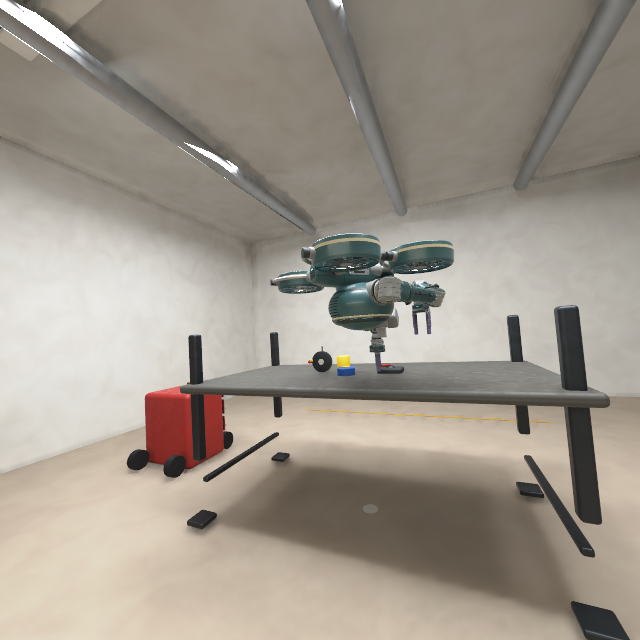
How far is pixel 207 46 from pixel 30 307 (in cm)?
282.9

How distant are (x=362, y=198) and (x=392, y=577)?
436.9 centimetres

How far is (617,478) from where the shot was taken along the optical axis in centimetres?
184.8

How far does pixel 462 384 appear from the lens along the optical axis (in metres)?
1.18

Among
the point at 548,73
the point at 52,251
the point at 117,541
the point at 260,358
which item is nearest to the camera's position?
the point at 117,541

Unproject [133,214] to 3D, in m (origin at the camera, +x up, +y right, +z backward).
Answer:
(1.410, -2.493, -3.817)

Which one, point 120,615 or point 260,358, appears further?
point 260,358

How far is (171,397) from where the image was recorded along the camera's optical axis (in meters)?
2.43

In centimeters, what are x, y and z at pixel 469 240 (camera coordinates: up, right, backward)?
(124.2, 233.5, -446.0)

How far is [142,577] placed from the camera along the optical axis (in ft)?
4.25

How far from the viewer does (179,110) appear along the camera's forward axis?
99.32 inches

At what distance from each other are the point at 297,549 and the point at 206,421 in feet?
4.75

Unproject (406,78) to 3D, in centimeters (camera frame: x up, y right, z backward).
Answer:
(198.3, 71.0, -234.5)

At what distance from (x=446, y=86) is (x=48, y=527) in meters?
4.29

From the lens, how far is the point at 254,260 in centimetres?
609.3

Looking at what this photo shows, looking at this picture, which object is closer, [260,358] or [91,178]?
[91,178]

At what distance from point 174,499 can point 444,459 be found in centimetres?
200.1

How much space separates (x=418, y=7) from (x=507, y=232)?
332.7 cm

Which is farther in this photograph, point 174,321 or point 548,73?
point 174,321

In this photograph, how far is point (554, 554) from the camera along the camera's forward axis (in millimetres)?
1280

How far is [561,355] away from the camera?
39.12 inches

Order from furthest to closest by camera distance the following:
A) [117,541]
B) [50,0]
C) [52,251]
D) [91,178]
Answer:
[91,178] → [52,251] → [50,0] → [117,541]

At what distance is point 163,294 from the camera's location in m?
4.13
